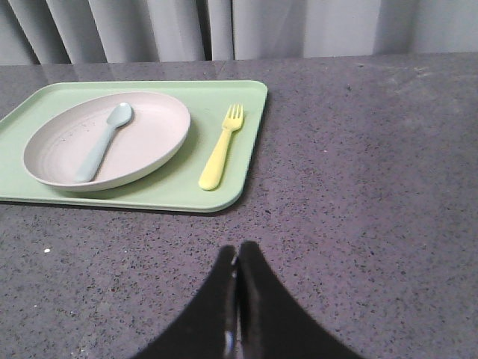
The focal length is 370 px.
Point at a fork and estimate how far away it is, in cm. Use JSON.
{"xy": [211, 175], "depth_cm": 39.0}
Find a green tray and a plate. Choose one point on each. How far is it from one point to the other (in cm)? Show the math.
Green tray: at (172, 188), depth ≈ 39.1 cm
Plate: at (143, 145), depth ≈ 45.7 cm
Gap across the image ≈ 6.9 cm
Depth gap = 45.7 − 39.1 = 6.6 cm
Total distance = √(gap across the image² + depth gap²) = √(6.9² + 6.6²) = 9.5 cm
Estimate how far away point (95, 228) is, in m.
0.361
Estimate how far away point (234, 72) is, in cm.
59.8
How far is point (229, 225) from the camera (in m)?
0.345
